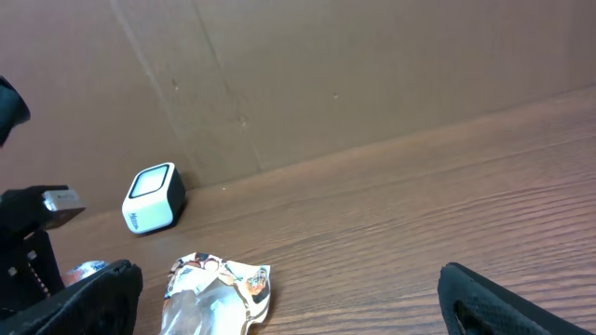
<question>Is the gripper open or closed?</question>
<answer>The gripper is open, with its dark fingers wide apart.</answer>
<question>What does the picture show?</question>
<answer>A wooden-looking surface in front of a plain brown wall, with a white and black block, a crinkled clear and patterned packet, another shiny item partly hidden at the left, and dark gripper parts at the edges.</answer>
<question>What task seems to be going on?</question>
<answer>The gripper seems to be getting ready to pick up one of the items on the surface.</answer>
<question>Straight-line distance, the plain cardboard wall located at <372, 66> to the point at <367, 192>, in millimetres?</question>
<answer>244 millimetres</answer>
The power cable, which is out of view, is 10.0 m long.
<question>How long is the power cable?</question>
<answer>10.0 m</answer>
